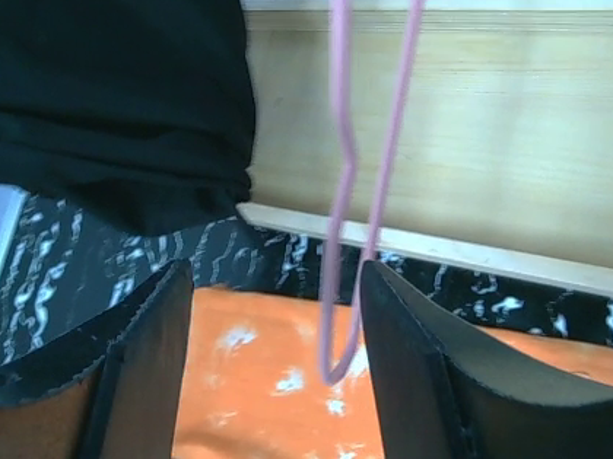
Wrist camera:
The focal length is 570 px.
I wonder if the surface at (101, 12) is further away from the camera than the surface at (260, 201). no
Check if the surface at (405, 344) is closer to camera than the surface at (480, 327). yes
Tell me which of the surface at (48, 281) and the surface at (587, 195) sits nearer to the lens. surface at (587, 195)
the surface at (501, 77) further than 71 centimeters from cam no
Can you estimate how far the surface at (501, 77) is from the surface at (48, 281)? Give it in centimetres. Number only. 59.0
